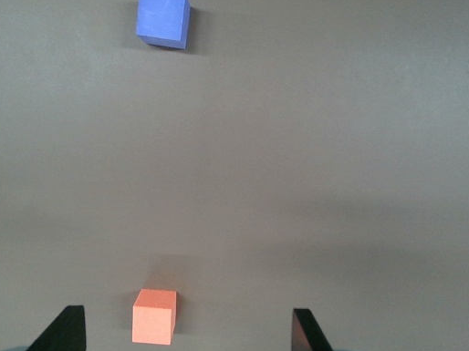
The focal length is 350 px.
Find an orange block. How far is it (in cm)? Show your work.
Pixel: (155, 314)
Opposite edges: (152, 344), (156, 289)
Apparent size = √((156 − 152)² + (344 − 289)²) = 55 px
Actual size ≈ 8.4 cm
Depth = focal length × actual size / apparent size = 350 × 8.4 / 55 = 53.5 cm
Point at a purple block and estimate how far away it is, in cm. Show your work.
Pixel: (164, 16)
Opposite edges: (137, 14), (188, 21)
Apparent size = √((188 − 137)² + (21 − 14)²) = 51 px
Actual size ≈ 6.8 cm
Depth = focal length × actual size / apparent size = 350 × 6.8 / 51 = 46.7 cm
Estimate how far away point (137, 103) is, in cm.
53.4
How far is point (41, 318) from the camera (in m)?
0.612
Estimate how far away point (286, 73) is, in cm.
52.1
